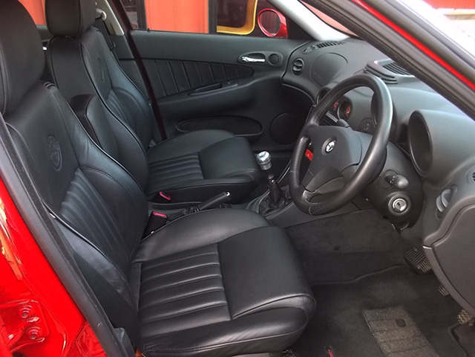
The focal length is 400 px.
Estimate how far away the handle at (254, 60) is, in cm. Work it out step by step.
Edge pixels: (240, 58), (265, 61)
True size ≈ 11.5 cm
Size in pixels = √((265 − 240)² + (61 − 58)²) = 25 px
Distance from the camera = focal length × true size ÷ size in pixels = 400 × 11.5 ÷ 25 = 184.0 cm
